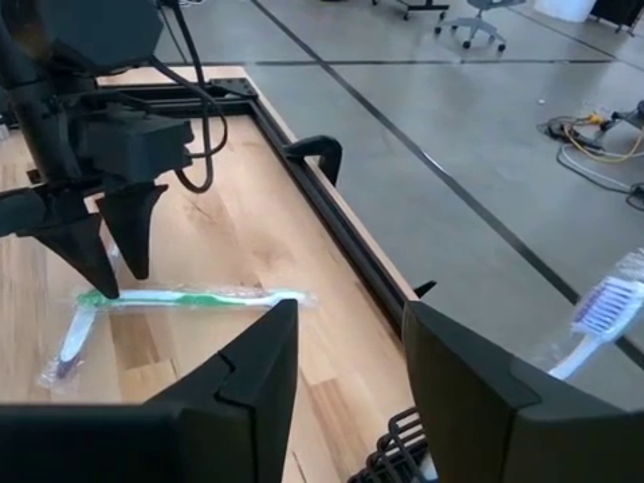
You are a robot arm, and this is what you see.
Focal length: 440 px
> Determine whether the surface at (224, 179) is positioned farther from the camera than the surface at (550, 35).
no
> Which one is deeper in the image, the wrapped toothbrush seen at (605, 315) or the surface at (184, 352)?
the surface at (184, 352)
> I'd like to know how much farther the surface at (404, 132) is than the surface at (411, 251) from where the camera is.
76.8 cm
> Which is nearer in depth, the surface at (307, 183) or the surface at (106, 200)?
the surface at (106, 200)
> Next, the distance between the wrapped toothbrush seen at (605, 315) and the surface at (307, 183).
36.8 cm
